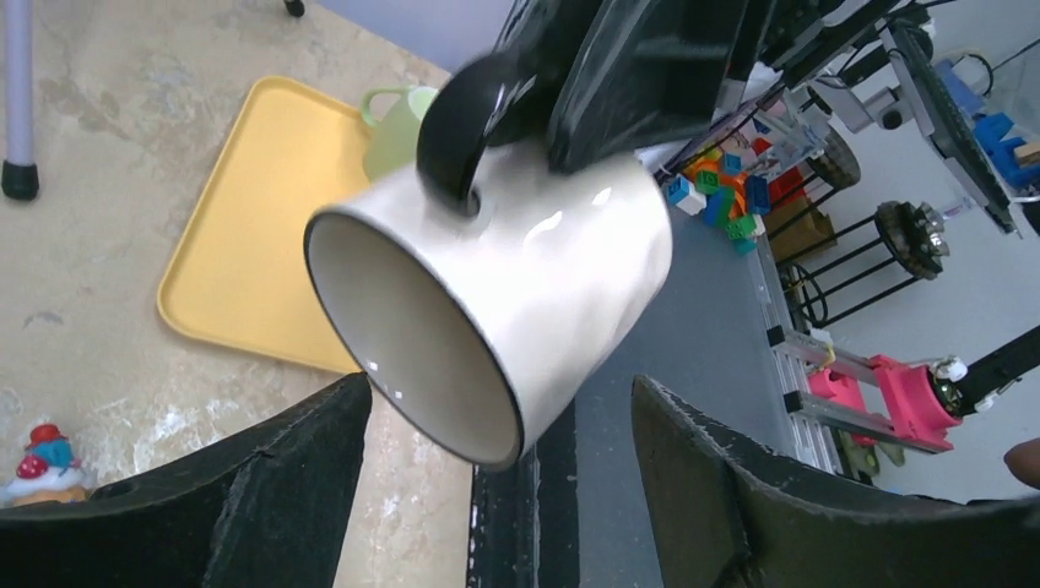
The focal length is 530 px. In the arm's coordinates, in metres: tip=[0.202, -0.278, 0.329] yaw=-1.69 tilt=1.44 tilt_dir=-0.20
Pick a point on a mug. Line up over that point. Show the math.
Mug: pixel (486, 303)
Spot straight below the gripper: (499, 384)
Offset right in the picture ≈ -0.022 m
Offset up in the picture ≈ 0.000 m
Picture right, in the arm's axes = (cos(yaw), sin(yaw)) = (cos(-1.69), sin(-1.69)) = (-0.119, -0.993)
Picture up, in the arm's axes = (-sin(yaw), cos(yaw)) = (0.993, -0.119)
Move = offset right × picture right + offset up × picture up = -0.022 × (-0.119, -0.993) + 0.000 × (0.993, -0.119) = (0.003, 0.022) m
Goal = tip + move = (0.202, -0.278) + (0.003, 0.022) = (0.205, -0.256) m
Distance to move = √(0.003² + 0.022²) = 0.022 m
Lined up before the move (within 0.02 m)? 0.022 ≥ 0.02, so no
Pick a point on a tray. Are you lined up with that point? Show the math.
Tray: pixel (236, 294)
Spot straight below the gripper: (499, 384)
Offset right in the picture ≈ -0.087 m
Offset up in the picture ≈ 0.179 m
Picture right, in the arm's axes = (cos(yaw), sin(yaw)) = (cos(-1.69), sin(-1.69)) = (-0.119, -0.993)
Picture up, in the arm's axes = (-sin(yaw), cos(yaw)) = (0.993, -0.119)
Move = offset right × picture right + offset up × picture up = -0.087 × (-0.119, -0.993) + 0.179 × (0.993, -0.119) = (0.188, 0.065) m
Goal = tip + move = (0.202, -0.278) + (0.188, 0.065) = (0.390, -0.213) m
Distance to move = √(0.188² + 0.065²) = 0.199 m
Lined up (within 0.02 m)? 0.199 ≥ 0.02, so no
